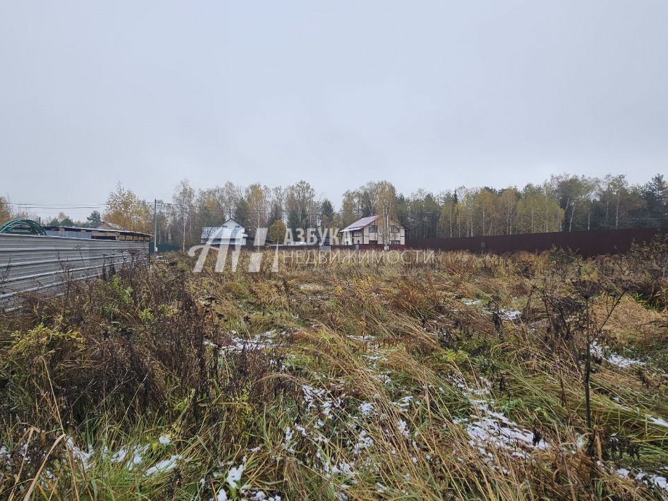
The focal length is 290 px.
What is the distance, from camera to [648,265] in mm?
6376

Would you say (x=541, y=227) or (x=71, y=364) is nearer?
(x=71, y=364)

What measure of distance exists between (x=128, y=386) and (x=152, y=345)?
1.55 ft

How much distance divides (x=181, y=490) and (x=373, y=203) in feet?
149

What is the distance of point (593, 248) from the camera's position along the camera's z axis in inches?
509

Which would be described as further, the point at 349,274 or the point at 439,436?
the point at 349,274

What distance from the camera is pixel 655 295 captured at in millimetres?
4807

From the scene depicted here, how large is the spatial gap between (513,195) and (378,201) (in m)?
15.9

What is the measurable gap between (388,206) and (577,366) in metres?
33.3

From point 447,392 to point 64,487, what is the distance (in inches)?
89.4

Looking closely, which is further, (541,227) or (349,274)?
(541,227)

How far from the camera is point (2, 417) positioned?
1.51 meters

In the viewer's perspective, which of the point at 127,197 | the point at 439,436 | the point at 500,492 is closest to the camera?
the point at 500,492

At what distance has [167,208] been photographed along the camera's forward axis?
121ft

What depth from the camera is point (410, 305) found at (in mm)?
4387

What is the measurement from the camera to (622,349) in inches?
122

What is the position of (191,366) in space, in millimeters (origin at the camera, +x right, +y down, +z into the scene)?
(-1056, 853, 2069)

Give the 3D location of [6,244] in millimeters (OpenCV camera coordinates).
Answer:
(-4566, -87, 3710)

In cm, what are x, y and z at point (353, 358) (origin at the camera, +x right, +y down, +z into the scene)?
(15, 93, 254)

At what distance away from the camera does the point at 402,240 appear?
122 ft

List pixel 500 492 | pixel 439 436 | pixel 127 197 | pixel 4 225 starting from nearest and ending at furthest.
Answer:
pixel 500 492 < pixel 439 436 < pixel 4 225 < pixel 127 197

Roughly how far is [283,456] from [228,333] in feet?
6.84

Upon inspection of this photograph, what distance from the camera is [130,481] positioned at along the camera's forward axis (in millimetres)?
1329
